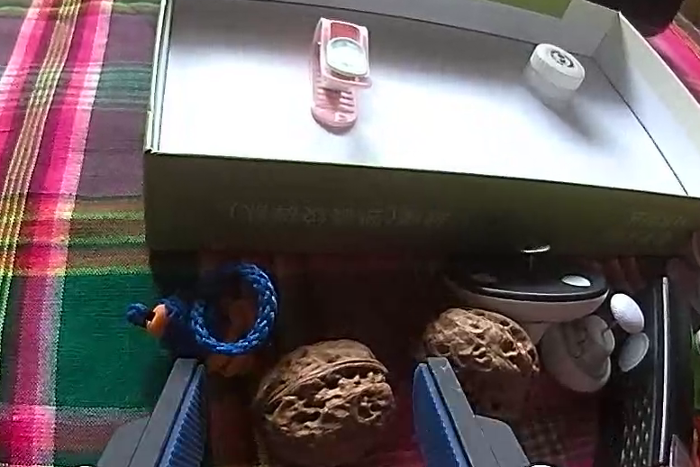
Q1. Rebuilding this photo as paper cutout layers, should the pink clip be placed behind the walnut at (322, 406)?
A1. yes

Q2. Going from the top of the image toward the bottom, which do you get to later: the walnut or the pink clip?
A2. the walnut

